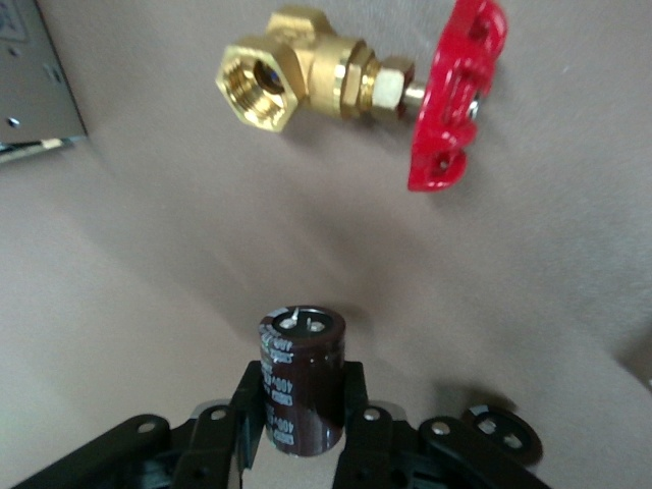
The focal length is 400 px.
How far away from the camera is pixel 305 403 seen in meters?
0.127

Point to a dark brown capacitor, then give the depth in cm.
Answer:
[301, 378], 12.4 cm

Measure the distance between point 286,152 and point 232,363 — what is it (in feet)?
0.346

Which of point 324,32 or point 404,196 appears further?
point 404,196

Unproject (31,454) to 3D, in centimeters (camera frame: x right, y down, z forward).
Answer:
(-19.7, 13.6, 25.9)

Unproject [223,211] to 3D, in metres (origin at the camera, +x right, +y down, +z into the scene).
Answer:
(-0.044, -0.016, 0.166)

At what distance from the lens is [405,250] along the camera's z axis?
0.500ft

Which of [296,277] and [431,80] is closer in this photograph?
[431,80]

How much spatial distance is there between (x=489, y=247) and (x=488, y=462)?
75 mm

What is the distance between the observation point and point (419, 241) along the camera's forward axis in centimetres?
15.0

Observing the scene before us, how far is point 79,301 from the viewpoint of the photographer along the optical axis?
0.203 meters

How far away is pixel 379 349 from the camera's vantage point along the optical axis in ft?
0.556

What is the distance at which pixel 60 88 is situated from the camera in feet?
0.532

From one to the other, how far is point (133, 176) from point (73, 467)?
0.382 ft

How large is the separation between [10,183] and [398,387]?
0.206m

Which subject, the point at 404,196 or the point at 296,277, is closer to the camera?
the point at 404,196

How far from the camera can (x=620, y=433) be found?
156mm

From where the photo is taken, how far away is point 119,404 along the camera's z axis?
22.2 centimetres

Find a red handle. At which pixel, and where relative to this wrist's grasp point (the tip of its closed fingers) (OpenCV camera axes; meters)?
(448, 106), offset (0.038, -0.096, -0.072)
